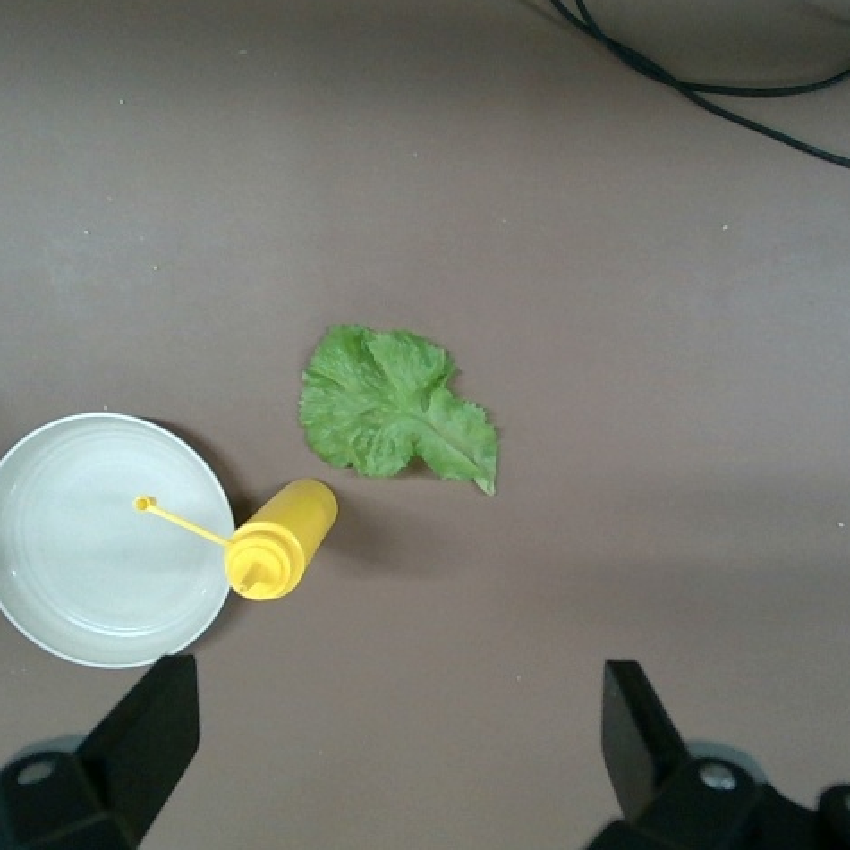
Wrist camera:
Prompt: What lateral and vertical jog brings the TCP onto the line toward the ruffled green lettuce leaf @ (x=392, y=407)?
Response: 0.030m left, 0.030m up.

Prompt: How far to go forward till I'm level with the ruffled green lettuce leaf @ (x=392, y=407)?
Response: 0.371m.

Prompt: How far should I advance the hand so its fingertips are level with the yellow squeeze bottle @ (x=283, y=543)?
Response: 0.240m.

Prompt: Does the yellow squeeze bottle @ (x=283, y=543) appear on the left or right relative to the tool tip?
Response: Left.

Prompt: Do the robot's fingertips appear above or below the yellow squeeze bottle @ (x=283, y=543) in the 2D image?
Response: Below.

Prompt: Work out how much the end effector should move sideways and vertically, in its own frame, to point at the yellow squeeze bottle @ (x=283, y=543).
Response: 0.085m left, 0.038m down.

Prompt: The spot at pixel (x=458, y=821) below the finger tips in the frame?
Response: Yes.

